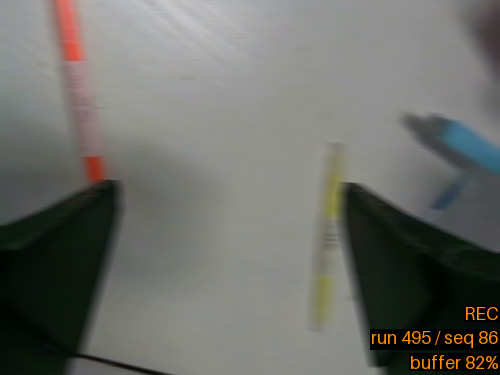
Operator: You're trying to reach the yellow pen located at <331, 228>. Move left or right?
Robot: Going by the photo, right.
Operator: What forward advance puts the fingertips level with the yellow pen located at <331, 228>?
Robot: Approximately 6.1 cm.
